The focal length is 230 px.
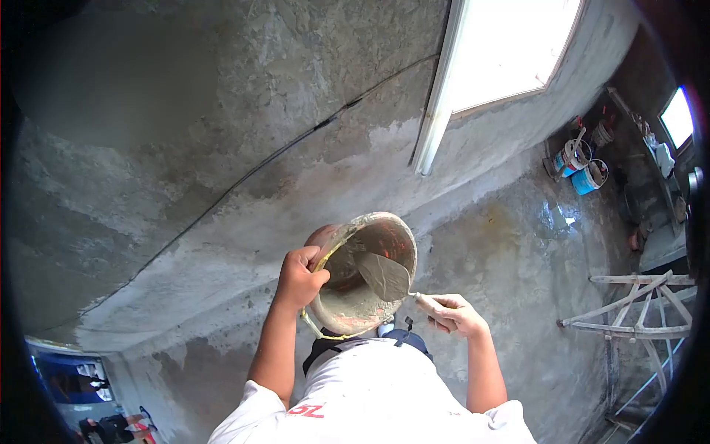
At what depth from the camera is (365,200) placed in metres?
0.992

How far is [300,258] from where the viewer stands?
38.7 cm

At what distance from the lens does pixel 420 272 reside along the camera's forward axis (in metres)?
1.459

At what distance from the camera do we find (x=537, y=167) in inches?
57.33

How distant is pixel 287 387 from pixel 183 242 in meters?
0.531

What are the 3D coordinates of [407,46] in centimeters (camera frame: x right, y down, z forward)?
(11.1, -37.9, 35.9)

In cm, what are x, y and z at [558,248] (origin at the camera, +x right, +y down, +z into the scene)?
(161.7, 17.7, 126.8)

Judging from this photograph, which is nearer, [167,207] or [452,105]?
[167,207]

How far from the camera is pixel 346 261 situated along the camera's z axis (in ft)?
2.210

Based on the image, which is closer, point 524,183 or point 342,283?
point 342,283

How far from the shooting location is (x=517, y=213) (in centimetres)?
144.6

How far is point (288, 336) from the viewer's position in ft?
1.224

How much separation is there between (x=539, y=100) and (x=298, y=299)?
4.471ft

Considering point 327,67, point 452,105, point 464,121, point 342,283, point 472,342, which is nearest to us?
point 327,67

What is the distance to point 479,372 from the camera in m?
0.370

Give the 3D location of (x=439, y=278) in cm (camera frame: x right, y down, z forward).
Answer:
(56.2, 34.6, 142.4)

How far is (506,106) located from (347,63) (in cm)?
77.1

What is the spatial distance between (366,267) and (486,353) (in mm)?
350

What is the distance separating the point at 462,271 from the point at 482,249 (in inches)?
8.56

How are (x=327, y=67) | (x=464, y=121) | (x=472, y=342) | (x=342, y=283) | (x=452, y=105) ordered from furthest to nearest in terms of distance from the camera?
(x=464, y=121)
(x=342, y=283)
(x=452, y=105)
(x=472, y=342)
(x=327, y=67)

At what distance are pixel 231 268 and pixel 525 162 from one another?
221.0 cm

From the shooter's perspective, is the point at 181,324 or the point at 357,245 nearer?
the point at 357,245

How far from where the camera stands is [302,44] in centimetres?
28.6
